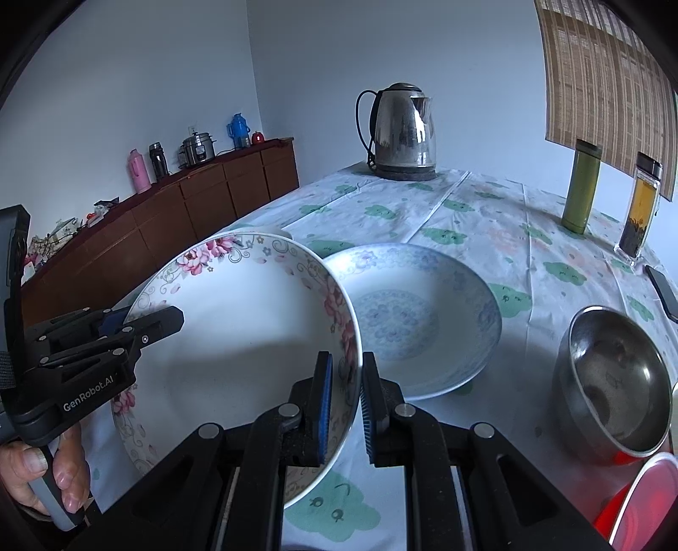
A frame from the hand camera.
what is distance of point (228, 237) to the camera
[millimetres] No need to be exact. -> 166
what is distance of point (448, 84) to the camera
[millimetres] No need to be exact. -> 1200
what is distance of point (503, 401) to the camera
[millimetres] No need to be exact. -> 151
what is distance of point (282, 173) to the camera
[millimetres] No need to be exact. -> 2220
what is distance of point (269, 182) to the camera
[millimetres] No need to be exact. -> 2144
